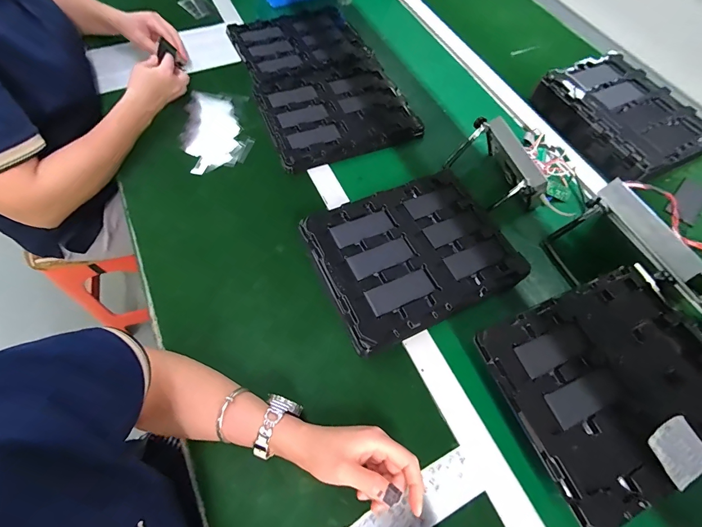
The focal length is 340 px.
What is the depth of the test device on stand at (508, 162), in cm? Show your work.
Edge pixels: (467, 138), (540, 202)
Real size ≈ 16.6 cm
Size in pixels = √((540 − 467)² + (202 − 138)²) = 97 px
Depth = focal length × real size / size in pixels = 340 × 16.6 / 97 = 58.2 cm
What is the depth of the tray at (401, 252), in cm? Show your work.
Edge pixels: (329, 292), (488, 216)
Real size ≈ 26.5 cm
Size in pixels = √((488 − 329)² + (292 − 216)²) = 176 px
Depth = focal length × real size / size in pixels = 340 × 26.5 / 176 = 51.2 cm
